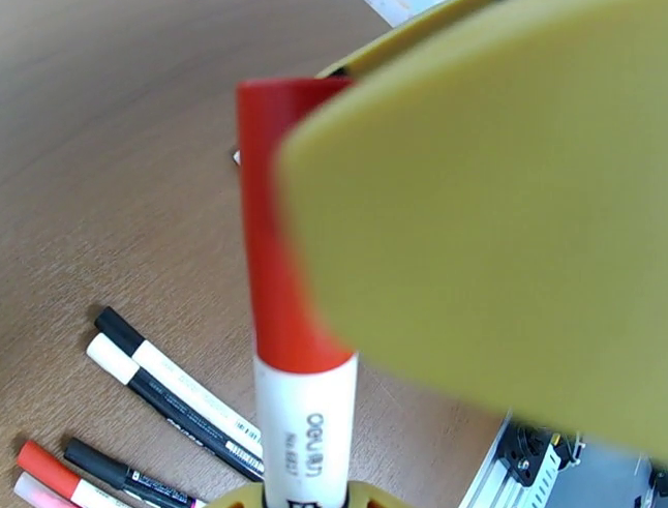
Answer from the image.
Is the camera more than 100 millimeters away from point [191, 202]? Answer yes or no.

yes

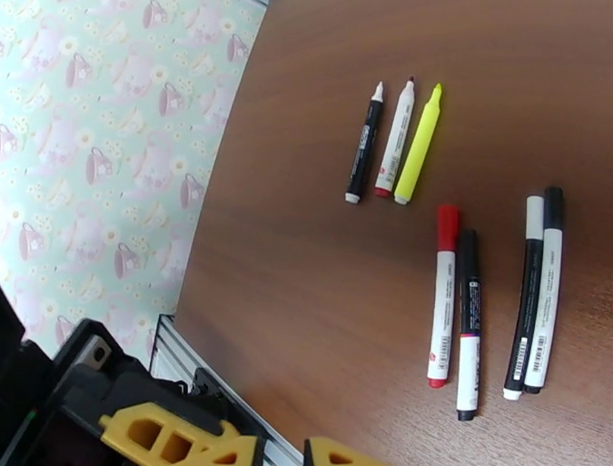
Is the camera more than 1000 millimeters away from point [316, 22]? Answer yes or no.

no

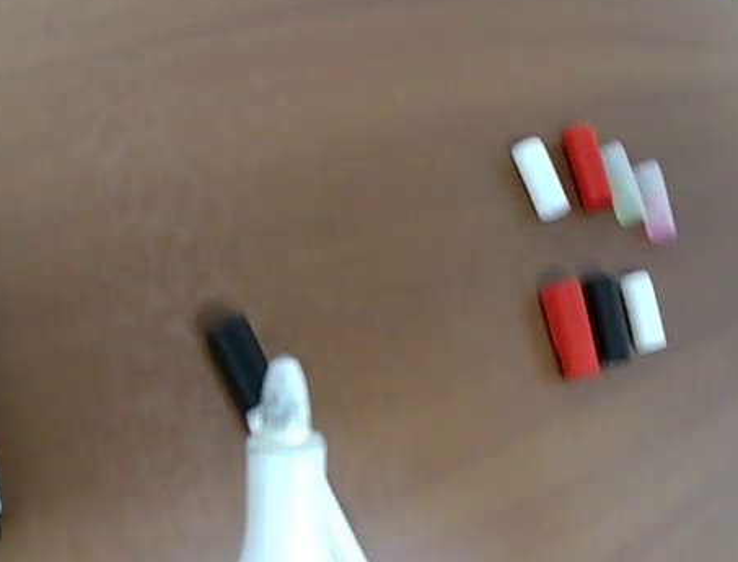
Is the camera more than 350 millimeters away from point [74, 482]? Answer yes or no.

no

